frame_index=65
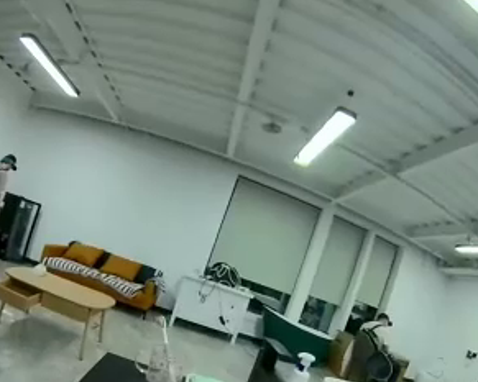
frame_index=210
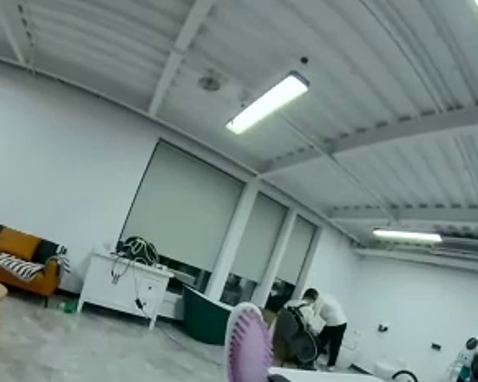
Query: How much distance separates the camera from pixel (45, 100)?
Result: 2.98 metres
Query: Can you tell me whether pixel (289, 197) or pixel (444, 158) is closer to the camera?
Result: Pixel (444, 158)
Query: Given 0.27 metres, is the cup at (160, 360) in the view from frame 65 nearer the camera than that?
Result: No
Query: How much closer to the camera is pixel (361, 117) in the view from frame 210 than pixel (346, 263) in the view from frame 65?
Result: 1.79 metres
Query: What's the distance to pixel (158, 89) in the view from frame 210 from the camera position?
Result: 2.84 metres
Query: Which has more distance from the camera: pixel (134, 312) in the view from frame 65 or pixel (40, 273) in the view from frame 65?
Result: Pixel (134, 312) in the view from frame 65
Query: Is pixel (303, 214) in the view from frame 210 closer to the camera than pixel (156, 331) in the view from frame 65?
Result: No
